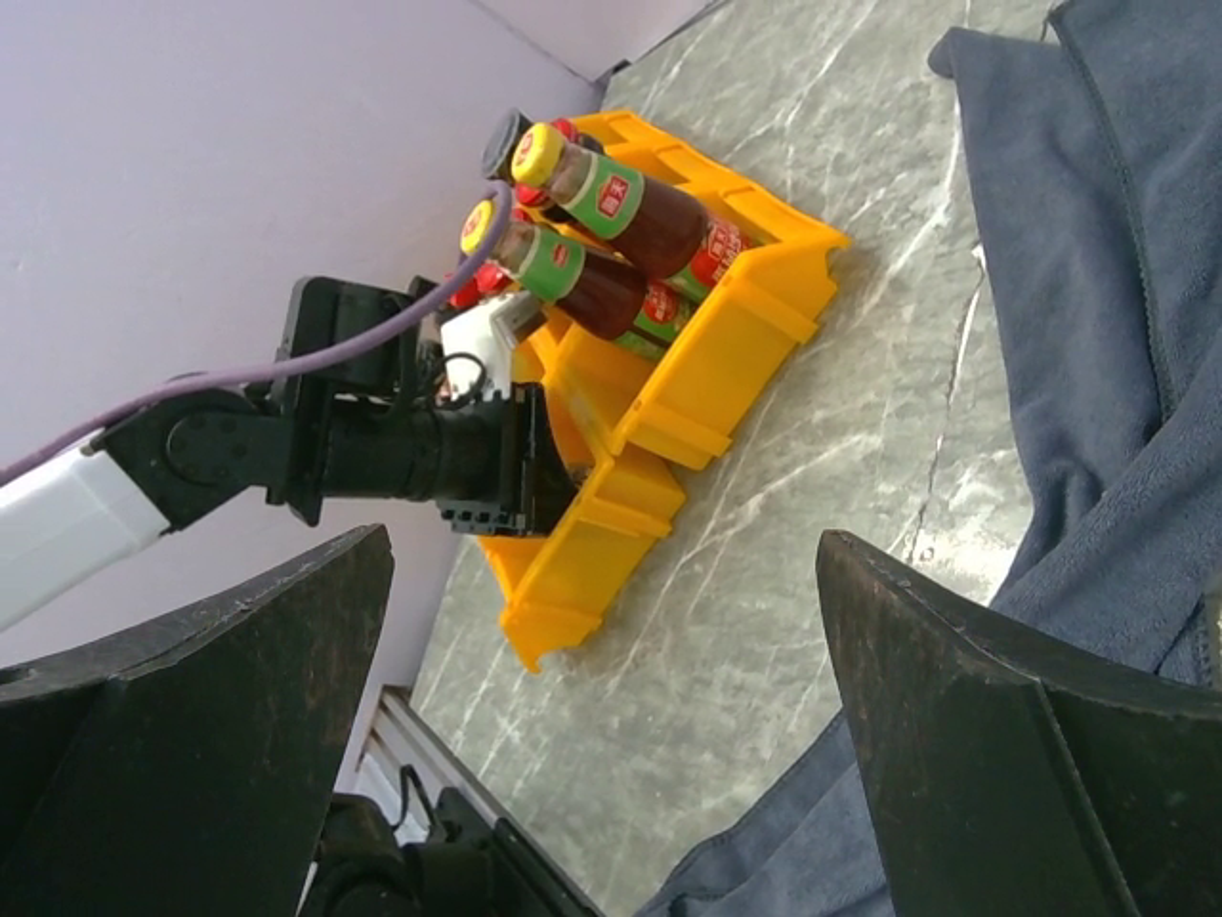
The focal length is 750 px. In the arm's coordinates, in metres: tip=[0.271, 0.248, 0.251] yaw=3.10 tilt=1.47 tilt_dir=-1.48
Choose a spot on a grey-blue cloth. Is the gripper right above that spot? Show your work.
Grey-blue cloth: pixel (1093, 132)
Where the gripper would land: (1123, 709)
Gap right in the image ≈ 0.069 m, ignoring height (the point only appears left of the landing spot because of the viewpoint)
Gap up in the image ≈ 0.243 m
Image right, in the arm's axes = (cos(yaw), sin(yaw)) = (cos(3.10), sin(3.10)) = (-0.999, 0.042)
Image up, in the arm's axes = (-sin(yaw), cos(yaw)) = (-0.042, -0.999)
Move = gap right * image right + gap up * image up = 0.069 * (-0.999, 0.042) + 0.243 * (-0.042, -0.999) = (-0.079, -0.240) m
Goal = tip + move = (0.271, 0.248) + (-0.079, -0.240) = (0.192, 0.008) m
Length of the move = sqrt((-0.079)^2 + (-0.240)^2) = 0.253 m
Lined up (within 0.02 m)? 0.253 >= 0.02, so no
